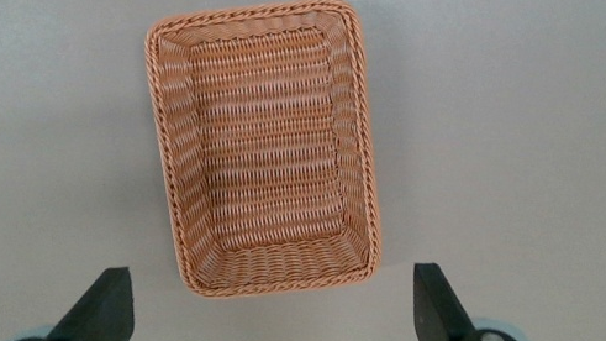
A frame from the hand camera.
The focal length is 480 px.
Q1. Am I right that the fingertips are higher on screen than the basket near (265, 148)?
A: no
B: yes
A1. A

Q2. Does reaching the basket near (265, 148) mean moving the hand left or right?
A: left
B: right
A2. A

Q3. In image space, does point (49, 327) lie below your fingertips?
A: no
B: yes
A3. B

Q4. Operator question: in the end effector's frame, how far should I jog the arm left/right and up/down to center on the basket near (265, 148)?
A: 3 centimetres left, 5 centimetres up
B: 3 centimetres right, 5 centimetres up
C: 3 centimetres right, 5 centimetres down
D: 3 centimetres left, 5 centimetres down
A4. D

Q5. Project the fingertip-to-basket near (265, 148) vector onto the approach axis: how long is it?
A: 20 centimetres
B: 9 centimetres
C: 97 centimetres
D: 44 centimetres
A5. D

